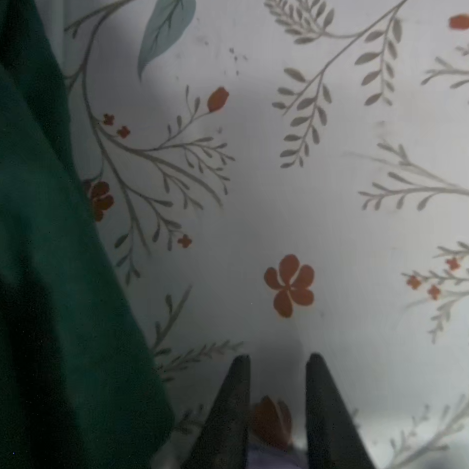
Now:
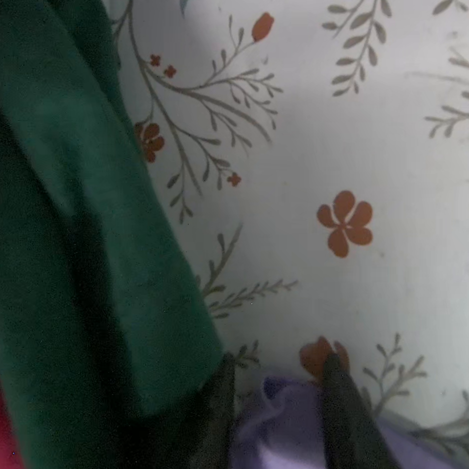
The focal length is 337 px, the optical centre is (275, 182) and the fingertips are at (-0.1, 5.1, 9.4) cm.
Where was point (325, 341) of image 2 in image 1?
[269, 401]
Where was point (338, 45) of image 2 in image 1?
[286, 123]
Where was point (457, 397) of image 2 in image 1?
[386, 445]
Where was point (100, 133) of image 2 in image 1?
[56, 207]
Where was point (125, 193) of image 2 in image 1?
[79, 268]
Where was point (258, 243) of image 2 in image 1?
[207, 304]
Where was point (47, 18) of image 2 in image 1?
[2, 88]
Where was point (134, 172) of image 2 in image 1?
[87, 243]
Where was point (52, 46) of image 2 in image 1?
[6, 116]
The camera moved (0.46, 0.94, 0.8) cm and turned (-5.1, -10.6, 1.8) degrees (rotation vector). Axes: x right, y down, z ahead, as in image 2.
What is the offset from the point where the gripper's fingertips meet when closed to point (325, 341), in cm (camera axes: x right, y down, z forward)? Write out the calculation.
In image 1: (269, 401)
Lens distortion: small, but non-square pixels can throw off triangulation
Estimated depth ≈ 9.9 cm
Right of the camera ≈ 1.5 cm
Down from the camera ≈ 4.4 cm
Offset = (right, down, depth) - fingertips = (1.5, 4.4, 9.9) - (-0.1, 5.1, 9.4) = (1.6, -0.7, 0.5) cm
Would the fingertips close on that exact spot? maybe
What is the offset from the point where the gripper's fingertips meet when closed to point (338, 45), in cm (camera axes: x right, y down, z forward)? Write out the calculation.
In image 1: (286, 123)
Lens distortion: small, but non-square pixels can throw off triangulation
Estimated depth ≈ 10.1 cm
Right of the camera ≈ 1.9 cm
Down from the camera ≈ -3.8 cm
Offset = (right, down, depth) - fingertips = (1.9, -3.8, 10.1) - (-0.1, 5.1, 9.4) = (2.0, -8.9, 0.7) cm
Would the fingertips close on that exact spot? no
